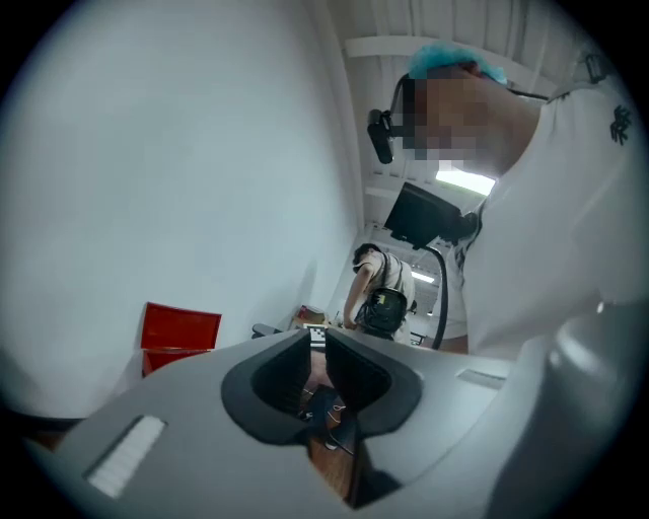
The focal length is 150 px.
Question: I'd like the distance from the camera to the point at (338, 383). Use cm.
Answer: 9.0 cm from the camera.

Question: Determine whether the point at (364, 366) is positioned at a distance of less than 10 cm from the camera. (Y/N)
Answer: Y

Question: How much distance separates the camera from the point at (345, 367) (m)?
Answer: The point at (345, 367) sits about 0.083 m away.

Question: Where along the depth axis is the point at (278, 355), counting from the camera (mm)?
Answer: I'd say 73 mm.

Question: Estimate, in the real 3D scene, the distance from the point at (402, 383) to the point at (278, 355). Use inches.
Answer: 2.4 in or so.

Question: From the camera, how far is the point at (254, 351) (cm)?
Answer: Depth: 7.1 cm.

